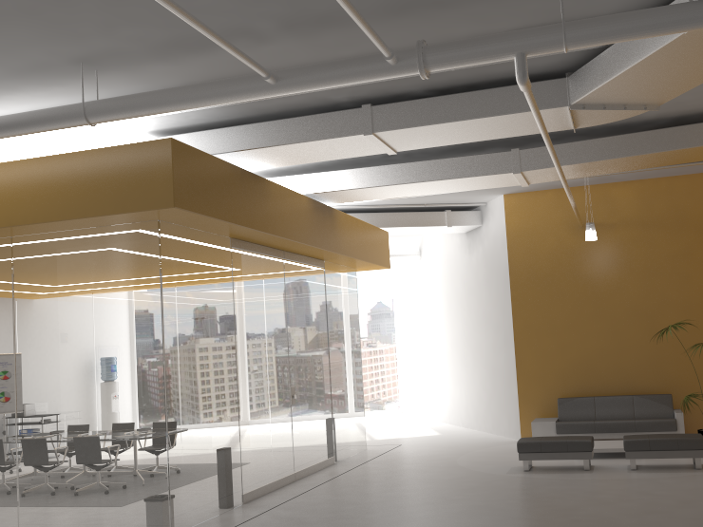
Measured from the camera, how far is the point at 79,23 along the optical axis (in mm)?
6743

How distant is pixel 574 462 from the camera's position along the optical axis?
39.5ft

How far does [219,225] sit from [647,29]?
16.9ft

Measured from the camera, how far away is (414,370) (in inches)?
851

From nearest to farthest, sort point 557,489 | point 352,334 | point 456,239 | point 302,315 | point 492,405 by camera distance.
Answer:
point 557,489 < point 302,315 < point 352,334 < point 492,405 < point 456,239

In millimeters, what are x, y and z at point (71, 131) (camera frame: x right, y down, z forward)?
(-3235, -1526, 9806)

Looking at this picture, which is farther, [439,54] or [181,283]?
[181,283]

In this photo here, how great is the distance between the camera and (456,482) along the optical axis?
10.9 m

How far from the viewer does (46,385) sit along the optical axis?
9.19m

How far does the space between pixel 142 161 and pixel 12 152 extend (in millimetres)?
2933

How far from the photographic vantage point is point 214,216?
9071mm

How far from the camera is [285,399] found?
11788mm

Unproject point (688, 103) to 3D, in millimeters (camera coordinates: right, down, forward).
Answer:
(4014, -1912, 10053)

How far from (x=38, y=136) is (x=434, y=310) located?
460 inches

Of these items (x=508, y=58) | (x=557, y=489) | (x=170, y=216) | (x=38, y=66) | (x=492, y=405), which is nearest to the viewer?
(x=508, y=58)

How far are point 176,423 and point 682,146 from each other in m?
6.96

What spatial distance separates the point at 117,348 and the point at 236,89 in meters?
3.35

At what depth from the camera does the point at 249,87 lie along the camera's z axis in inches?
279

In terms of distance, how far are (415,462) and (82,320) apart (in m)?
6.04

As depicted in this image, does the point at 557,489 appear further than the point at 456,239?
No

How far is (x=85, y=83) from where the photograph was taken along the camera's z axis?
8.16 meters

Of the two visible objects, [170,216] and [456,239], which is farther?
[456,239]

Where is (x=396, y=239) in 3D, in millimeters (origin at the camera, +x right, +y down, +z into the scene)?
(1136, -595, 21195)
